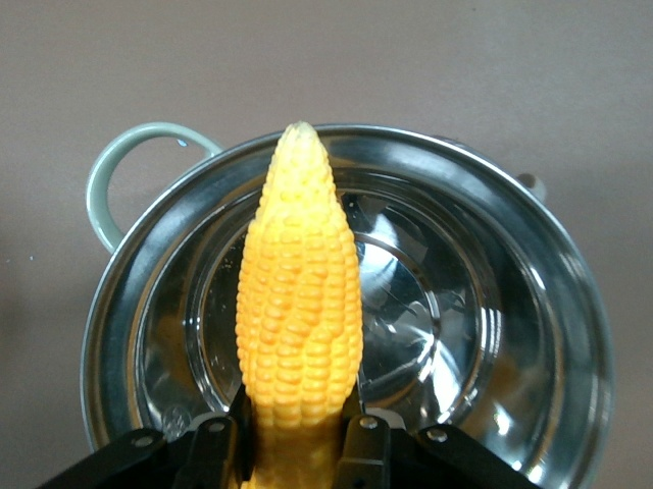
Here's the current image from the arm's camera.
Which is nearest the camera out of the spot at pixel 253,272 and the spot at pixel 197,75?
The spot at pixel 253,272, I think.
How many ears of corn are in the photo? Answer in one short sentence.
There is one ear of corn.
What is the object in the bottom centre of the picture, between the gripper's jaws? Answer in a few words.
An ear of corn
how far behind the corn at 298,306, depth-wise, is the spot at pixel 63,364?
Something like 18.8 centimeters.
Estimate the camera's range to the spot at pixel 206,142.
About 17.5 centimeters.
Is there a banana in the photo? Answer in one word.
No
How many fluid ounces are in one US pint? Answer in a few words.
16 fluid ounces
